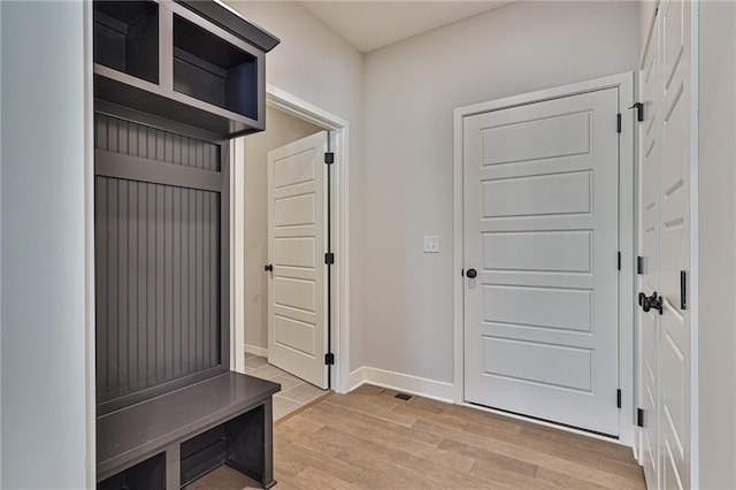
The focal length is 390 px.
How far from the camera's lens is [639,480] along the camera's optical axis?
1.84 m

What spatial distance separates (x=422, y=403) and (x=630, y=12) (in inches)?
106

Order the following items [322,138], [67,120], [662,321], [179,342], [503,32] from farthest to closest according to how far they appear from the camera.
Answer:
[322,138], [503,32], [179,342], [662,321], [67,120]

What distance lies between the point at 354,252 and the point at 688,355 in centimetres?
230

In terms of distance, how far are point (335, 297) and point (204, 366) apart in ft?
4.01

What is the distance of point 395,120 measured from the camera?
2.97m

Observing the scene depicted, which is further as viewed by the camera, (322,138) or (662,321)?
(322,138)

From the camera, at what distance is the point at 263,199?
3.97 meters

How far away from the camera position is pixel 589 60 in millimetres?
2258

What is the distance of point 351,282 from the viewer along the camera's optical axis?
3.01 metres

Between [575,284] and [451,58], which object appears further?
[451,58]

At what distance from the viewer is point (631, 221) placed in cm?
212

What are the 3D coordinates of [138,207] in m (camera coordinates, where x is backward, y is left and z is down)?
(-1.61, 0.96, -0.16)

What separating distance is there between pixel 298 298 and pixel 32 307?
9.34 ft

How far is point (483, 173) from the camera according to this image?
2584 mm

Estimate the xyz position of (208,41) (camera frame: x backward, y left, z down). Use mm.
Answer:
(-1649, 681, -867)

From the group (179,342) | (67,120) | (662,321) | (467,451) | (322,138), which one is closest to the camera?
(67,120)

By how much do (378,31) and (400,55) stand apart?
242 mm

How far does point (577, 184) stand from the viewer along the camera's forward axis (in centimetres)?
227

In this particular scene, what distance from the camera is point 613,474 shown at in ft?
6.21

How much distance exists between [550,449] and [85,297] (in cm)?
236

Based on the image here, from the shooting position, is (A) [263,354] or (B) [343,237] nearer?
(B) [343,237]

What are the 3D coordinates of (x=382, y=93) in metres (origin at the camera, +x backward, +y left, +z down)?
(-3.04, -0.11, -1.19)
